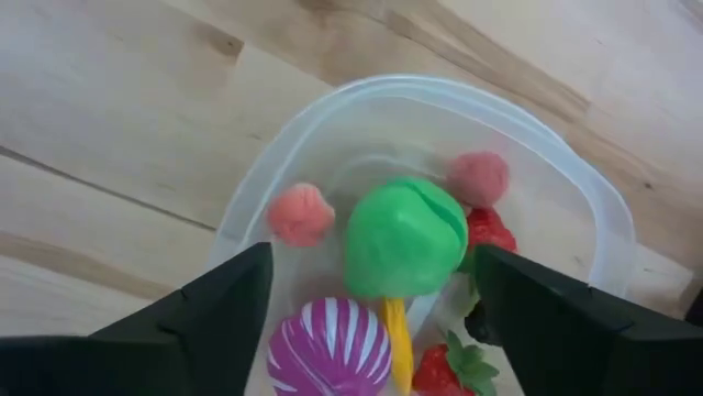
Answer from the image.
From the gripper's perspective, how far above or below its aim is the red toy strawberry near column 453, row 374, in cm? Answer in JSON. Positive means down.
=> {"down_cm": 9.7}
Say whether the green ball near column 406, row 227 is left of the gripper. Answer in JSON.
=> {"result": false}
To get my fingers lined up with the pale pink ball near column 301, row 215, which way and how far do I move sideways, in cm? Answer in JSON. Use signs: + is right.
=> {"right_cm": -3.0}
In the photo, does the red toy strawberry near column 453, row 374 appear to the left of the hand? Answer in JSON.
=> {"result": false}
